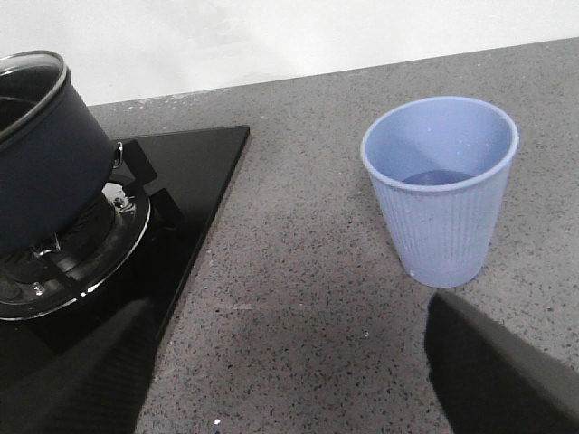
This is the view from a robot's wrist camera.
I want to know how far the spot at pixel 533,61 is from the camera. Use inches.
17.5in.
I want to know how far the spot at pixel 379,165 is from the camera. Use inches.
10.6in.
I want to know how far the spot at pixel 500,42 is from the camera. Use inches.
18.7in.
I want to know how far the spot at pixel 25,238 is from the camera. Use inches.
12.8in.
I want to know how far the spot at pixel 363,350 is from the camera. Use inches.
11.1in.
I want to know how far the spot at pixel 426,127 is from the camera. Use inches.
11.1in.
